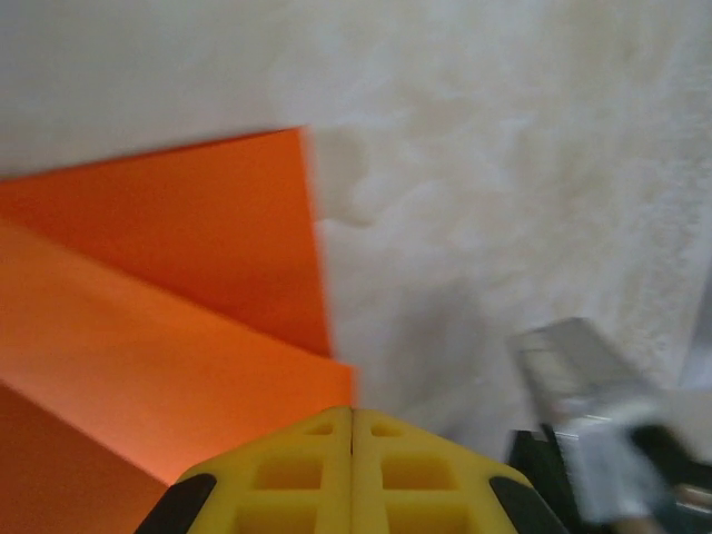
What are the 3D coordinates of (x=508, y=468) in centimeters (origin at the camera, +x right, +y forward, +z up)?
(2.5, 6.8, -3.1)

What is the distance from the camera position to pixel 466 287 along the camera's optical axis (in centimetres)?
17.4

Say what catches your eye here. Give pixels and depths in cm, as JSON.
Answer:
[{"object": "orange paper", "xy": [167, 334], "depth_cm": 8.8}]

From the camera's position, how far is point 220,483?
6.2 cm

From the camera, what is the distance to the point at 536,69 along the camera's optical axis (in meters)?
0.17

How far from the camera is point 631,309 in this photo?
33.4cm

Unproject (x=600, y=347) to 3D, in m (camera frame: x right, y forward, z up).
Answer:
(0.069, 0.118, -0.021)

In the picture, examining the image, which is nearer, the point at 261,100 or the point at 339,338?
the point at 261,100

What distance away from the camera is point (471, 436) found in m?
0.20

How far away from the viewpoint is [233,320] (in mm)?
103

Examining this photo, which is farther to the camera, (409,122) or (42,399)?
(409,122)

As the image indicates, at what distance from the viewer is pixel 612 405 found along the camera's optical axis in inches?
3.94

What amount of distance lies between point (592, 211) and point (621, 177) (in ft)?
0.14

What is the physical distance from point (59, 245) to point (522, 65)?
0.17m

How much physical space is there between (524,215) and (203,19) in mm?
151

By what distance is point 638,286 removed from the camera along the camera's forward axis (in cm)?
33.2

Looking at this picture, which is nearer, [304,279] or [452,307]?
[304,279]

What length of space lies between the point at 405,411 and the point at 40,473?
0.12 meters
